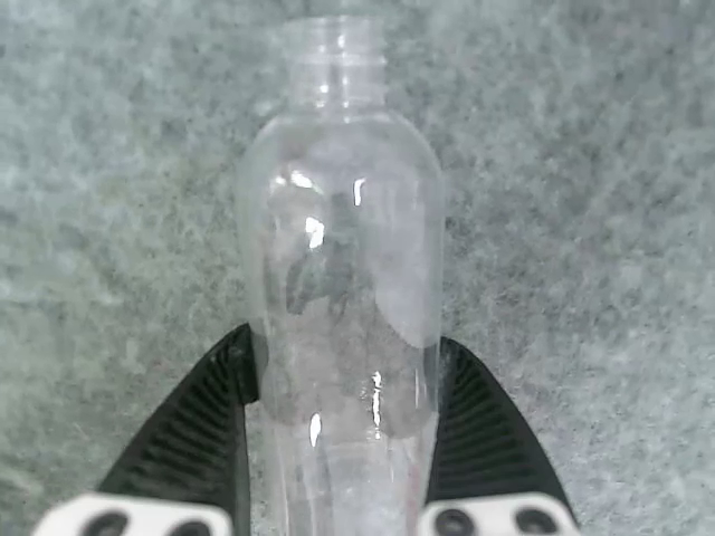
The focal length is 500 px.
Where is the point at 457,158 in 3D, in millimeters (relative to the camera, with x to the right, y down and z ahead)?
(22, -27, 123)

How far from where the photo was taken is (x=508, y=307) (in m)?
0.14

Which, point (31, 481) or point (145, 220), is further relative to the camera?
point (31, 481)

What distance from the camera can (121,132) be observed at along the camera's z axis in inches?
4.47

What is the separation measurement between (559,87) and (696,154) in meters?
0.04

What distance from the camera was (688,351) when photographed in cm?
15.1

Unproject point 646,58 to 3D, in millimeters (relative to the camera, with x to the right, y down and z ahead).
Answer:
(65, -49, 119)

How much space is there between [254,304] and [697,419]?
144 millimetres

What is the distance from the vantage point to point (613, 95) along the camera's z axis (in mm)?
121

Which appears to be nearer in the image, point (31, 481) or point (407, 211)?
point (407, 211)

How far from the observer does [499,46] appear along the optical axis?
114 mm

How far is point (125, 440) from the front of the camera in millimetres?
144

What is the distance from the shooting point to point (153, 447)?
87mm

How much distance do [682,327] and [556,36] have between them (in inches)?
3.60

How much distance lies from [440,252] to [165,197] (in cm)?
6.8

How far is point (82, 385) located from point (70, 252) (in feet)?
0.12

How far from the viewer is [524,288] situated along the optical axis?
138 mm

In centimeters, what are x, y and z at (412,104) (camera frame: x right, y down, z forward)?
(1.0, -3.8, 11.7)

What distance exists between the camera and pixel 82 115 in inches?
4.40

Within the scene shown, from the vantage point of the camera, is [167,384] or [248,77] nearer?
[248,77]

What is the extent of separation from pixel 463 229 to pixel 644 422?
0.09m
